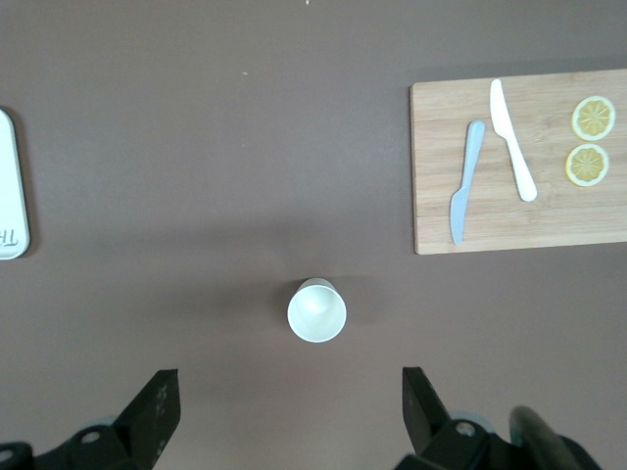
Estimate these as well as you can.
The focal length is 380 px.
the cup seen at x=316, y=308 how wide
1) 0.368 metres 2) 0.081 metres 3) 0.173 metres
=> 2) 0.081 metres
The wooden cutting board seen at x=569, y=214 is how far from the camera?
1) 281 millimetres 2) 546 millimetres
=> 2) 546 millimetres
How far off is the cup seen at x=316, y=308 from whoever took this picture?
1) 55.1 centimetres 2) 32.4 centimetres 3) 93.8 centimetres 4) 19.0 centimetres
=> 1) 55.1 centimetres
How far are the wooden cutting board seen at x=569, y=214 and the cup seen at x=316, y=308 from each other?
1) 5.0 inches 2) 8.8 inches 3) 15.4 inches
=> 3) 15.4 inches
